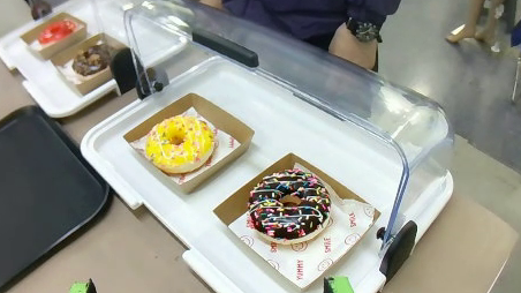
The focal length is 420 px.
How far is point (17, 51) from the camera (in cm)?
88.9
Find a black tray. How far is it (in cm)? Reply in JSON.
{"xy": [17, 192], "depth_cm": 57.4}
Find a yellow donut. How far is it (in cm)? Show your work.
Position in the image: (181, 143)
Opposite edges: (146, 144), (213, 144)
Apparent size = 213 - 146 = 67 px
Physical size ≈ 9.2 cm
Distance from the camera = focal length × physical size / apparent size = 420 × 9.2 / 67 = 57.7 cm
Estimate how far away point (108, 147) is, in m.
0.598
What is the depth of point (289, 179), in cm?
48.0
